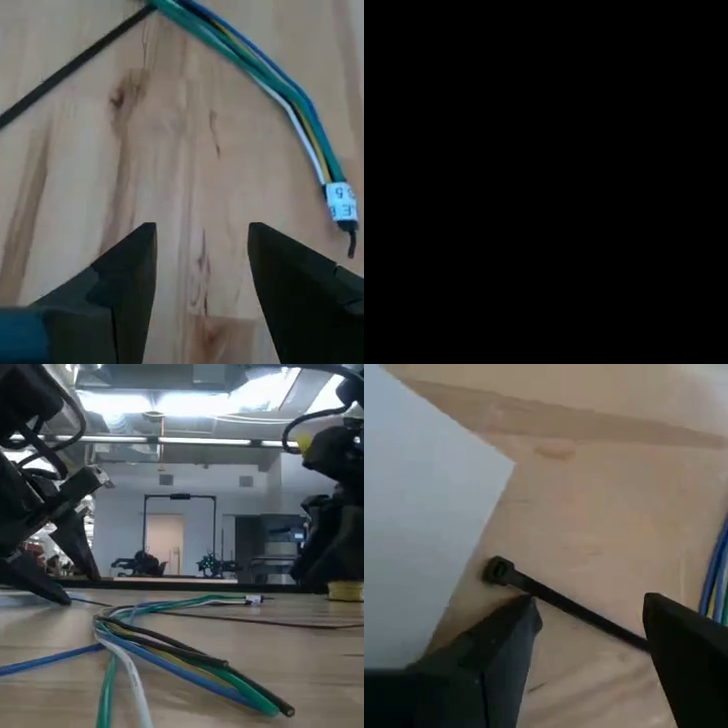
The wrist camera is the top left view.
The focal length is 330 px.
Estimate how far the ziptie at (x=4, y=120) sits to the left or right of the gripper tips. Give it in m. Looks like 0.084 meters left.
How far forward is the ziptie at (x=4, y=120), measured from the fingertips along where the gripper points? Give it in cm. About 4.9 centimeters, forward only.
